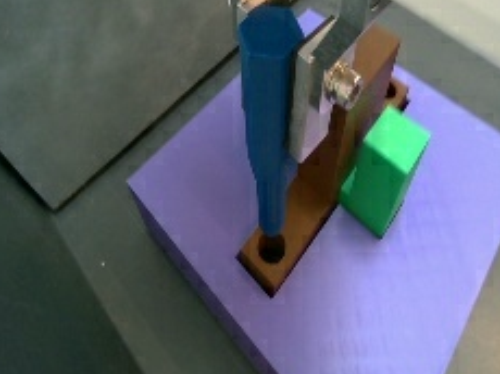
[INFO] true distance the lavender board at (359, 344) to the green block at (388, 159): 8.6 cm
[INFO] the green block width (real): 3.2 cm
